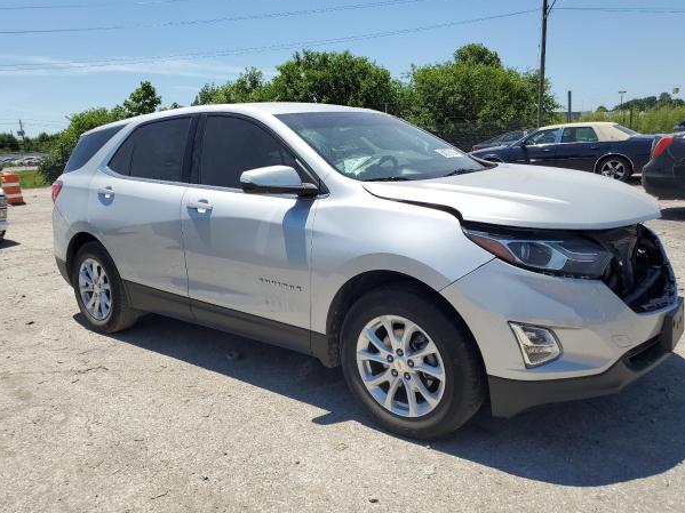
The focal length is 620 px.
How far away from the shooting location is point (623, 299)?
289 cm

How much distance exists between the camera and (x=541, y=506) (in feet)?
8.52

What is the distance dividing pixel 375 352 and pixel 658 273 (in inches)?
62.0

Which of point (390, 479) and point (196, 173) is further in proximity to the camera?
point (196, 173)

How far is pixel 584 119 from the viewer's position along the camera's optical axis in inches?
1319

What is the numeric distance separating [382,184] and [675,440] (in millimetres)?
1937

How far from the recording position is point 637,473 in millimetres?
2800

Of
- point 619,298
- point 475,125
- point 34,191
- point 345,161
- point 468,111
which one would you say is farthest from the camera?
point 468,111

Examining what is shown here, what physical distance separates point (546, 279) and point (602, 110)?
43.5 meters

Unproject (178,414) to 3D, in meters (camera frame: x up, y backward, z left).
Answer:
(-0.91, -3.61, 0.95)

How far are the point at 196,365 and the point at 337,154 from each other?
183 cm

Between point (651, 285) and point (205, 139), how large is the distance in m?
2.83

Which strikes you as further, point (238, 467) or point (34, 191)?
point (34, 191)

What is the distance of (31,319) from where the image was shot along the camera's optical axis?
18.5 ft

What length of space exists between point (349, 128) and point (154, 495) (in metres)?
2.38

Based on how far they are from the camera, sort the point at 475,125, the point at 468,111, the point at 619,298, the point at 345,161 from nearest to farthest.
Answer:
1. the point at 619,298
2. the point at 345,161
3. the point at 475,125
4. the point at 468,111

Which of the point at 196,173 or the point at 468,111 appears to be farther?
the point at 468,111

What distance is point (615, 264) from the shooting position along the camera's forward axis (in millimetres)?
2950

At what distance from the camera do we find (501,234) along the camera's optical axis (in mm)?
2832

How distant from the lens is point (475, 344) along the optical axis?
292cm

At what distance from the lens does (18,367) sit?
4463mm

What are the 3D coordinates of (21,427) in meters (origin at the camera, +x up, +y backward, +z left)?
(-0.97, -3.54, 1.82)

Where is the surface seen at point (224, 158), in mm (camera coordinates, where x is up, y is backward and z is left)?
(636, -4030, 761)
